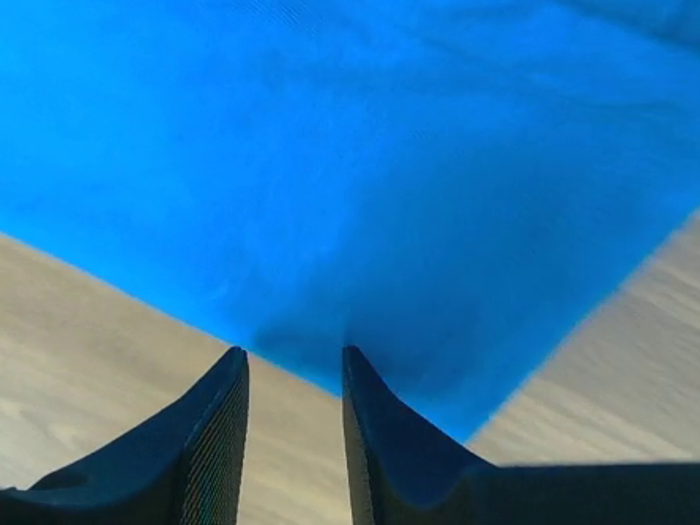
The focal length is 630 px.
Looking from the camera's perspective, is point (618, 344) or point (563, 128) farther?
point (618, 344)

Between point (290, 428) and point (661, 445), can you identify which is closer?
point (661, 445)

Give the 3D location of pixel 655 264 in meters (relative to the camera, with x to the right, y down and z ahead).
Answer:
(0.062, 0.000, 0.130)

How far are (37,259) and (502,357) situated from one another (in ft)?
0.42

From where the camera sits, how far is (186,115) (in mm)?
135

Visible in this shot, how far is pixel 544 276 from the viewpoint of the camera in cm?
13.7

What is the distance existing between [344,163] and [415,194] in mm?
16

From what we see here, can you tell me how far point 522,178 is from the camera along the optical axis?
0.412 feet

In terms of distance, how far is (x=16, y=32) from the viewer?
0.432ft

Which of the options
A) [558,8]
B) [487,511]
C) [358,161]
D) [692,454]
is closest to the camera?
[487,511]

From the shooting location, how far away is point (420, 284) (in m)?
0.15

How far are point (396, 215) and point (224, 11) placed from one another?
54 mm

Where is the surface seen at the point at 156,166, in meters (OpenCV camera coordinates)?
(-0.045, -0.022, 0.144)

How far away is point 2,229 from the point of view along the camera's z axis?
166 mm

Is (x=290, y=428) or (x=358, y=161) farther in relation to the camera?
(x=290, y=428)

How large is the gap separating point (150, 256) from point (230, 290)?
23 mm

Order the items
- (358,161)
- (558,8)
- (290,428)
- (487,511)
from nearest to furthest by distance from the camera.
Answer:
1. (487,511)
2. (558,8)
3. (358,161)
4. (290,428)

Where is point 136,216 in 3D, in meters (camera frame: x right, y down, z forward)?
(-0.054, -0.011, 0.154)

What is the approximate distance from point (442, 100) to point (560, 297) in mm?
51

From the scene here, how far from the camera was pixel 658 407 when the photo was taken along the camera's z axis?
15.2cm

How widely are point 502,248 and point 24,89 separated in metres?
0.11

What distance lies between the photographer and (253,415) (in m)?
0.19

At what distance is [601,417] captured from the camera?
158 mm
